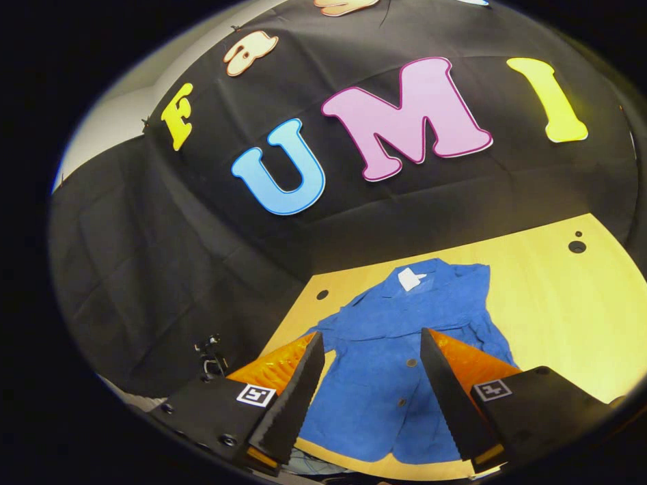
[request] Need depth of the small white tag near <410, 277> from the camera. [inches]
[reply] ~23.9 inches.
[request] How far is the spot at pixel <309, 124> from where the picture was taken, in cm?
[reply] ~52.5 centimeters.
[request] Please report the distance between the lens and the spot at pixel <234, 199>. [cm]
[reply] ~81.1 centimeters.
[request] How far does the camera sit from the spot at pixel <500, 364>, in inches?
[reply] ~2.6 inches.
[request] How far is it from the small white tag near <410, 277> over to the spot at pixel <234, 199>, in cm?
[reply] ~72.1 centimeters.
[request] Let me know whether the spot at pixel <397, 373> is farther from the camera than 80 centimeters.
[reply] Nope.
